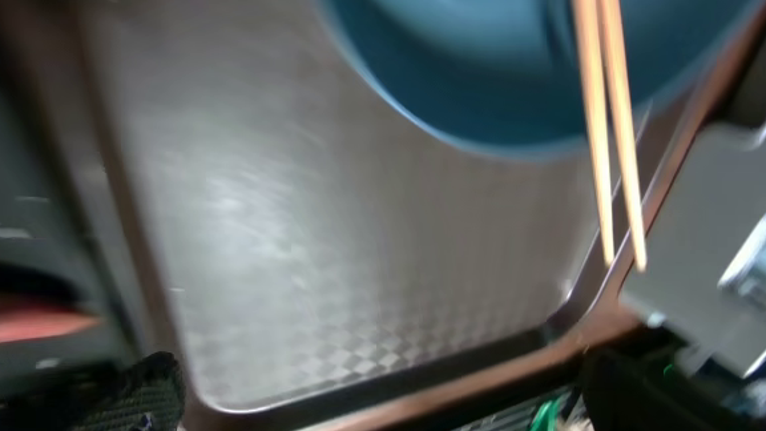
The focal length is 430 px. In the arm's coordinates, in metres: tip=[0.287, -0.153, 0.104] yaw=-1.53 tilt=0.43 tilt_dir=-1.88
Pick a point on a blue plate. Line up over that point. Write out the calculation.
Blue plate: at (458, 45)
Spot straight below the gripper: (272, 162)
Offset right in the image: about 0.079 m
Offset up in the image: about 0.041 m
Image right, in the arm's axes = (cos(yaw), sin(yaw)) = (cos(-1.53), sin(-1.53)) = (0.041, -0.999)
Image up, in the arm's axes = (-sin(yaw), cos(yaw)) = (0.999, 0.041)
Move = offset right * image right + offset up * image up = 0.079 * (0.041, -0.999) + 0.041 * (0.999, 0.041) = (0.044, -0.077) m
Target = tip + move = (0.287, -0.153) + (0.044, -0.077) = (0.331, -0.230) m
Length of the move = sqrt(0.044^2 + (-0.077)^2) = 0.089 m
Already lined up (within 0.02 m)? 0.089 >= 0.02, so no
